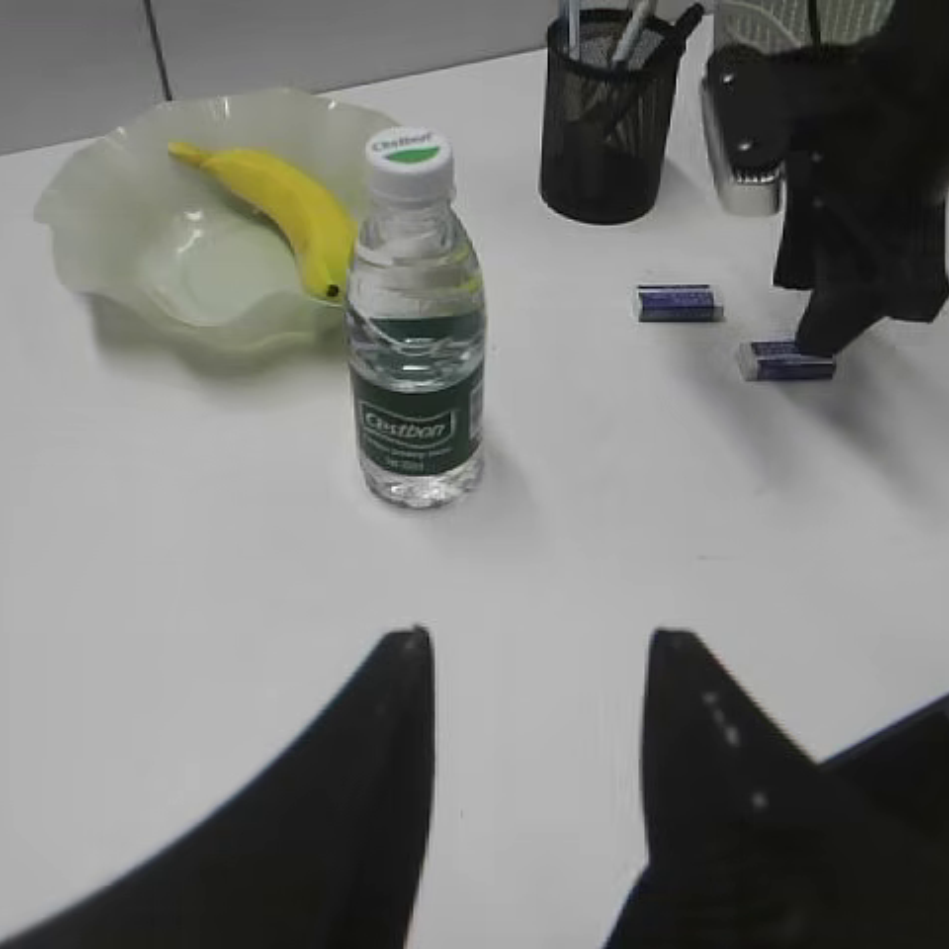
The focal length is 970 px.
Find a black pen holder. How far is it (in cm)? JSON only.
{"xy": [605, 119], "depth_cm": 56.3}
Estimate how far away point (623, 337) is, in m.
0.538
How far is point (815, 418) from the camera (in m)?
0.501
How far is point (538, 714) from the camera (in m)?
0.383
